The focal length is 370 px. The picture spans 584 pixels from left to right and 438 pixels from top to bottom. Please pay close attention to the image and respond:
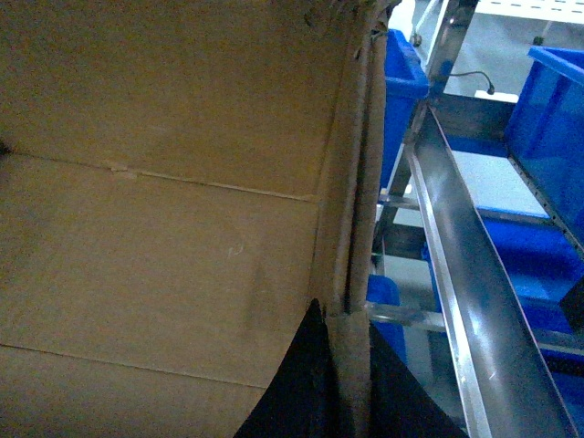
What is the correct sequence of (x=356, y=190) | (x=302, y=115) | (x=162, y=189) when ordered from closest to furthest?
(x=356, y=190), (x=302, y=115), (x=162, y=189)

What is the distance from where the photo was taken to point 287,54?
18.6cm

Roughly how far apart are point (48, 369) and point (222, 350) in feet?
0.353

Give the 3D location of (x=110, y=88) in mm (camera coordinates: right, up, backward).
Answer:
(-114, 85, -223)

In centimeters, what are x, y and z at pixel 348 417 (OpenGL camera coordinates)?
(1.0, -3.7, -7.0)

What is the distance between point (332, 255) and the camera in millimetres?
84

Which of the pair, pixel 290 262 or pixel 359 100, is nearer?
pixel 359 100

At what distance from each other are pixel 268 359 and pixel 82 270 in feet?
0.491

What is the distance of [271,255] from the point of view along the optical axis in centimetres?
27.6

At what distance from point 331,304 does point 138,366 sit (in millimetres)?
200

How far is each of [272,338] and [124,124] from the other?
0.177 meters

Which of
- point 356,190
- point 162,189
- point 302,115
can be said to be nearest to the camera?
point 356,190

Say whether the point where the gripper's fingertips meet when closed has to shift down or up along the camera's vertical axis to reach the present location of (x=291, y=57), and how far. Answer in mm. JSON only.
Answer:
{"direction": "up", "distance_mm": 110}

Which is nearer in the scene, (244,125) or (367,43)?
(367,43)

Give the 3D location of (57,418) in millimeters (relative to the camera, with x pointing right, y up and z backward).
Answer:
(-141, -113, -215)

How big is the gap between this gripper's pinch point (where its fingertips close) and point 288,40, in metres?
0.139

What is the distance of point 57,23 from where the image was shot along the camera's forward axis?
0.190m

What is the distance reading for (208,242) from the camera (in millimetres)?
280

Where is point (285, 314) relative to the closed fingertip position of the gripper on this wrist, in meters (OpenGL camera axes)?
(-0.017, -0.038, -0.152)

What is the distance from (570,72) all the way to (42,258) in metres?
0.682

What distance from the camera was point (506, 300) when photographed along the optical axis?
1.062ft

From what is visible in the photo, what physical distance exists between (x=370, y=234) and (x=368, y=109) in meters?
0.037

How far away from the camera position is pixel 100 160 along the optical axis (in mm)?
291

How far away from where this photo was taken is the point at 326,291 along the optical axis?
0.271 feet

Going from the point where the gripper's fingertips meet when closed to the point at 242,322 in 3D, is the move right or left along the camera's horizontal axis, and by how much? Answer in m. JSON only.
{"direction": "left", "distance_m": 0.046}

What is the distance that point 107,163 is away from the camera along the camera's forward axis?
29.4cm

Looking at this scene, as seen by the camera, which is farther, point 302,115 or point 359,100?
point 302,115
